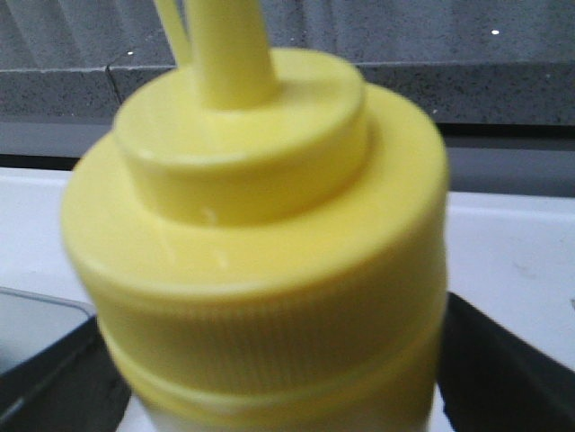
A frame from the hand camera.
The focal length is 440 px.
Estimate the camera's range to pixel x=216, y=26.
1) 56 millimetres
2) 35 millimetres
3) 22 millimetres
1) 56 millimetres
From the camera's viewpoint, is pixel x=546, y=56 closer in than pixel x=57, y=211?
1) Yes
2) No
1) Yes
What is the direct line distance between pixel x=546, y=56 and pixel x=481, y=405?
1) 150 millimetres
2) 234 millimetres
2) 234 millimetres
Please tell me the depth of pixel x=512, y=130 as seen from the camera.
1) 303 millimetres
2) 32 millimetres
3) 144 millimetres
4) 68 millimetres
1) 303 millimetres
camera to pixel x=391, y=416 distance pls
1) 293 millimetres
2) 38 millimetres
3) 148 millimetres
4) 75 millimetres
4) 75 millimetres
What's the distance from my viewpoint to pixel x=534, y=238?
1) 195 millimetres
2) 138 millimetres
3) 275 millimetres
3) 275 millimetres
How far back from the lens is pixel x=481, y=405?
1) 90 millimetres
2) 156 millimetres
1) 90 millimetres
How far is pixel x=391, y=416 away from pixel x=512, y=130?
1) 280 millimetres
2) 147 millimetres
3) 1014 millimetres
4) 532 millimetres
1) 280 millimetres
